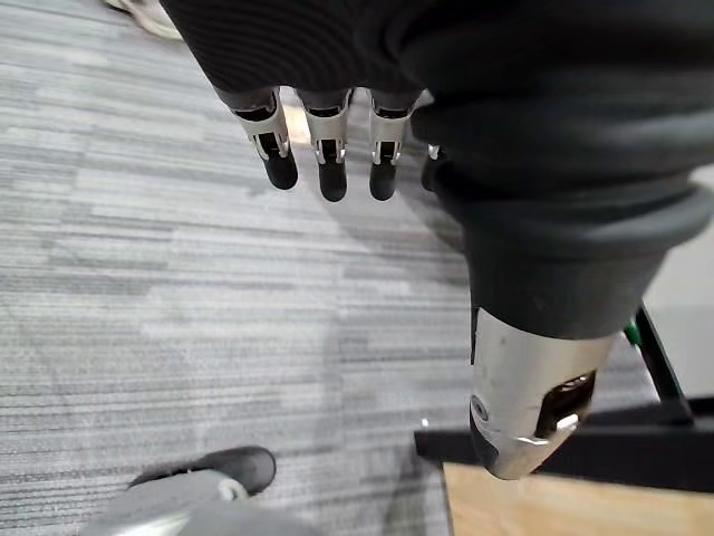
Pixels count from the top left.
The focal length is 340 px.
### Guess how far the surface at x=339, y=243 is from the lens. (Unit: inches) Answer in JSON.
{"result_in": 28.7}

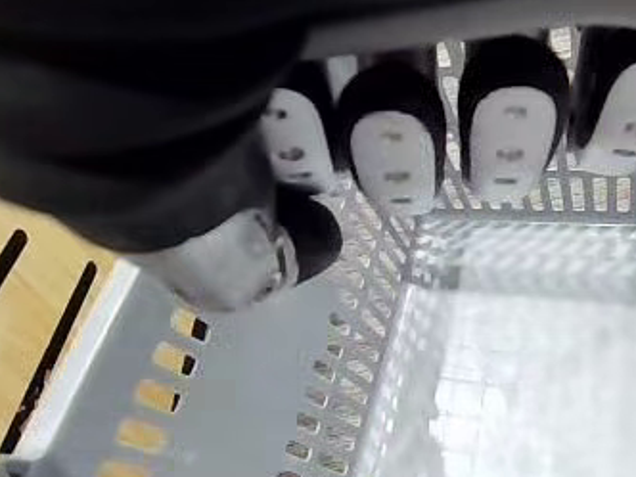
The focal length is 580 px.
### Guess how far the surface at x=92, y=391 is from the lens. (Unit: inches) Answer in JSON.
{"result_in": 7.2}

